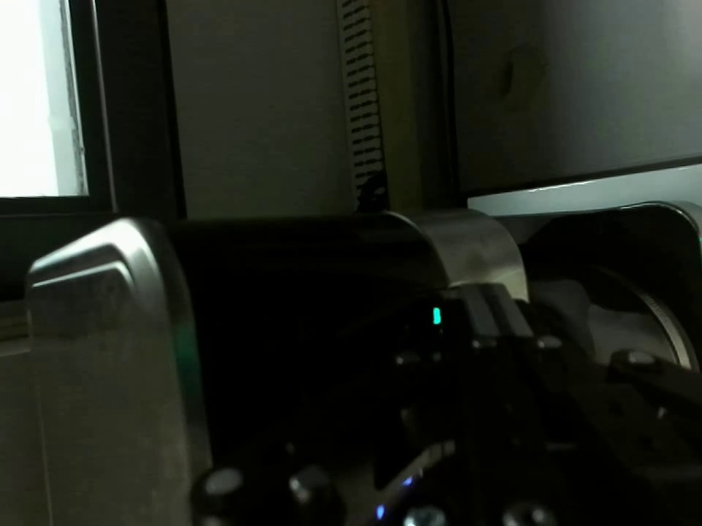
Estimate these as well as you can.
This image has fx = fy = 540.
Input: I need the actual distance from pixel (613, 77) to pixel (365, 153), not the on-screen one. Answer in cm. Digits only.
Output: 28.8
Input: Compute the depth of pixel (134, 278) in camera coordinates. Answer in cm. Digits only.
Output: 14.2
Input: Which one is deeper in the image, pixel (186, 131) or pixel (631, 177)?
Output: pixel (186, 131)
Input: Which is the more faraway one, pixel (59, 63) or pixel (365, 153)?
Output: pixel (365, 153)
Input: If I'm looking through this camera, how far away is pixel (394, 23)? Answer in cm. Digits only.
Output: 65.5
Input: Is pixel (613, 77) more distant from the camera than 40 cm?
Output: Yes
